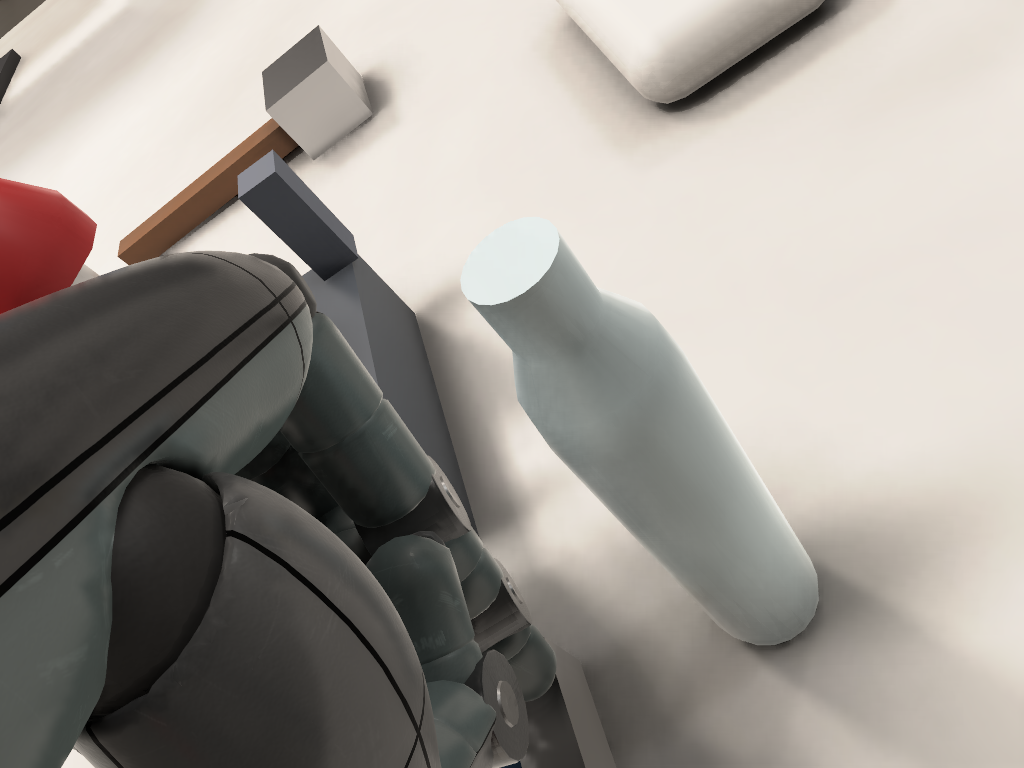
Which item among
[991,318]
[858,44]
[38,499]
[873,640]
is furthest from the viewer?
[858,44]

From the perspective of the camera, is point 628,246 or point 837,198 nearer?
point 837,198

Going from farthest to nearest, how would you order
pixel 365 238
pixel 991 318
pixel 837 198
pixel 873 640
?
pixel 365 238
pixel 837 198
pixel 991 318
pixel 873 640

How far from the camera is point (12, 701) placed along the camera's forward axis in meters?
0.063

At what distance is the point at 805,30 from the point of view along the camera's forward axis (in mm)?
317

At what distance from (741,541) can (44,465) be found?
0.122 m

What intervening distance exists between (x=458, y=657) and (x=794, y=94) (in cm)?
24.7

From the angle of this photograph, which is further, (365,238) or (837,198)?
(365,238)

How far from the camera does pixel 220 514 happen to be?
8.9 centimetres

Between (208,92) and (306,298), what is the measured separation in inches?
23.05

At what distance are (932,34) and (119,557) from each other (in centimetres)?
30.6

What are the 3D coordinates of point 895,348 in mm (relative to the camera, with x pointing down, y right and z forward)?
(-10, 105, 222)

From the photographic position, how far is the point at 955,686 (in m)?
0.172

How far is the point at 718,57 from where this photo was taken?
31.2cm

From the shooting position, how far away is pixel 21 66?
3.713 feet

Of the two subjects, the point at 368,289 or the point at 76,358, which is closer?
the point at 76,358

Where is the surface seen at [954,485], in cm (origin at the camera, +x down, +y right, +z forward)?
(2.4, 10.6, 19.5)

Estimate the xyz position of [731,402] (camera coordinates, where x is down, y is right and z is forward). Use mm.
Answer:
(5, 65, 239)

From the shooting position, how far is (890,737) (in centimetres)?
17.3

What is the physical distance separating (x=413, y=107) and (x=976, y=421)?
1.127ft

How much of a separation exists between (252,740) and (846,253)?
0.731ft

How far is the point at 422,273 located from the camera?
14.05 inches

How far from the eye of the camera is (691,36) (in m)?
0.307
